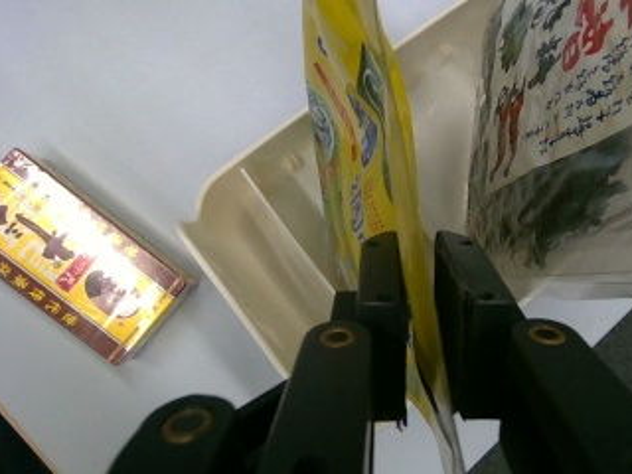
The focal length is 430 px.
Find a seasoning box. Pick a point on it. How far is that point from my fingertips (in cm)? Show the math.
Where the fingertips would meet: pixel (414, 270), depth ≈ 11.2 cm
Seasoning box: pixel (62, 251), depth ≈ 23.4 cm
Forward = object depth - fingertip depth = 23.4 - 11.2 = 12.2 cm
Right of the fingertips ≈ -18.4 cm
Down from the fingertips ≈ -0.1 cm
Straight-line distance = sqrt(forward^2 + right^2 + down^2) = sqrt(12.2^2 + (-18.4)^2 + (-0.1)^2) = 22.1 cm
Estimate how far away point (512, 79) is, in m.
0.186
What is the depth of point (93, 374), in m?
0.253
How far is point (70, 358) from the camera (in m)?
0.252
